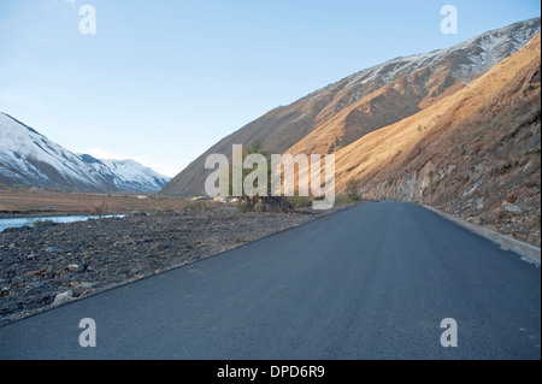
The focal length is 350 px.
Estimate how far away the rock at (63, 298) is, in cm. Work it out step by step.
Edge pixels: (51, 304), (72, 295)
Real span ≈ 38.2 cm
Span in the image = sqrt((72 - 51)^2 + (304 - 295)^2) = 23 px
Distance from the camera = focal length * real span / span in the image = 350 * 38.2 / 23 = 581.3 cm
